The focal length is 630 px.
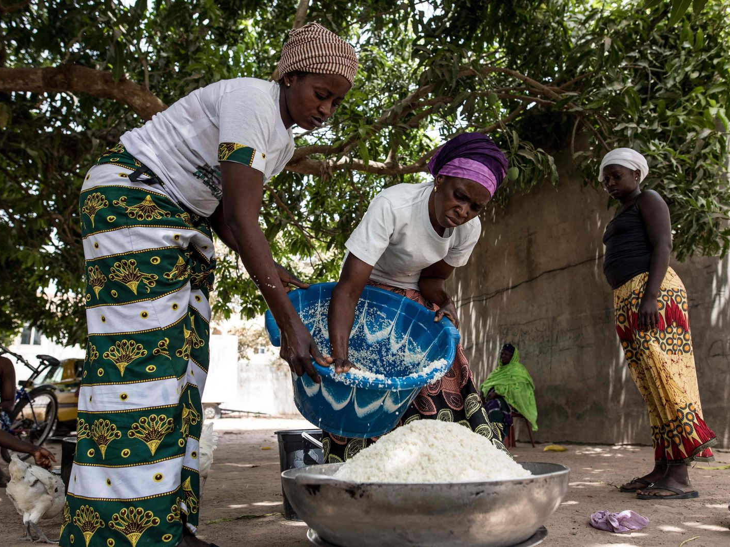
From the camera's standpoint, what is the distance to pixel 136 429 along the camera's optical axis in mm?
1767

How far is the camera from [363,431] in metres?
1.94

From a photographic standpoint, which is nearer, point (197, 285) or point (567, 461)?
point (197, 285)

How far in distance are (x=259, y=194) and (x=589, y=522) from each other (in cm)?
209

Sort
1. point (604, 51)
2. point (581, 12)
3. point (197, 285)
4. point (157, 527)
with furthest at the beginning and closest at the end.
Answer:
1. point (581, 12)
2. point (604, 51)
3. point (197, 285)
4. point (157, 527)

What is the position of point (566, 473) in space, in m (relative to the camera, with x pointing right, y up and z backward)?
(0.49, -0.49, -1.54)

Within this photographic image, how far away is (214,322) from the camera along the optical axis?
22.8m

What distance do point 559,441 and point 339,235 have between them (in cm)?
324

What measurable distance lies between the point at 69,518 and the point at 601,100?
187 inches

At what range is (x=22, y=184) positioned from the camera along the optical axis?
24.2 ft

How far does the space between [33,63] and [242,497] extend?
5.03 meters

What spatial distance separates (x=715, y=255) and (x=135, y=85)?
182 inches

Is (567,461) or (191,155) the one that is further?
(567,461)

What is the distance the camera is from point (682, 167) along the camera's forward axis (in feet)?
16.1

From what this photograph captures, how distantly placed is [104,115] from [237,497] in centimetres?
453

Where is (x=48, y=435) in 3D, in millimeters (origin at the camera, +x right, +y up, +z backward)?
(-3962, -2029, -7931)

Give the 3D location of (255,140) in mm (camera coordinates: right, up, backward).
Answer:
(-311, 377, -1799)

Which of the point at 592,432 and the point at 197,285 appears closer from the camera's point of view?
the point at 197,285

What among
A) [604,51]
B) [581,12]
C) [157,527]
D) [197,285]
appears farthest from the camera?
[581,12]

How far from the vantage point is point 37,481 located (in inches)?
111

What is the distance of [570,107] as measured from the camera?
18.1 ft

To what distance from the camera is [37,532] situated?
278cm

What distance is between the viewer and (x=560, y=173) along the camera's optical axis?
6.90 m
